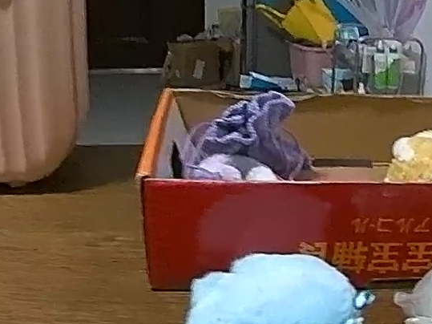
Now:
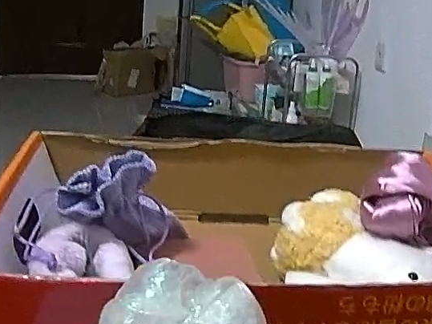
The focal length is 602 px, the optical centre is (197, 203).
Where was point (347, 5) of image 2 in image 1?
out of view
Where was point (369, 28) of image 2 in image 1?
[431, 10]
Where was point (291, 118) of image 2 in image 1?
hidden
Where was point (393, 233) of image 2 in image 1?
out of view
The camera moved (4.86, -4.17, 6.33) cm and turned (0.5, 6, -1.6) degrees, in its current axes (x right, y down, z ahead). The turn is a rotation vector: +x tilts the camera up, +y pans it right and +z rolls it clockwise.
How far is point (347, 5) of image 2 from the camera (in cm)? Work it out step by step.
In image 1: out of view, so can't triangulate
Depth ≈ 207.1 cm
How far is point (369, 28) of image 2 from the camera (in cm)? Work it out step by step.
In image 1: (431, 10)
Lens distortion: too large to triangulate
Depth ≈ 186.9 cm
